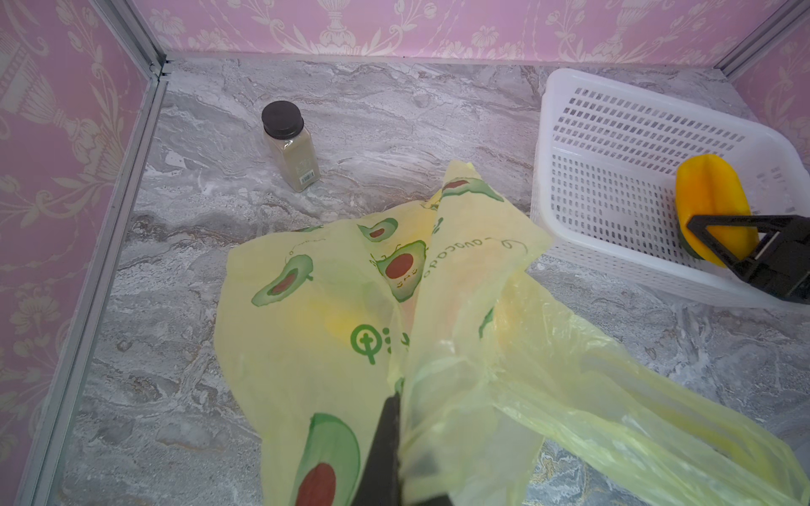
Is the breadth of the small bottle at pixel (288, 135) smaller than 20 millimeters? Return JSON.
=> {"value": false}
Which is farther from the spot the photo was taken from, the small bottle at pixel (288, 135) or the white perforated basket at pixel (620, 134)? Return JSON.
=> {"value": "white perforated basket"}
Tell me the distance between the white perforated basket at pixel (620, 134) and the small bottle at pixel (288, 135). Give it in mm. A rough figure will do. Return JSON.
=> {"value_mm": 487}
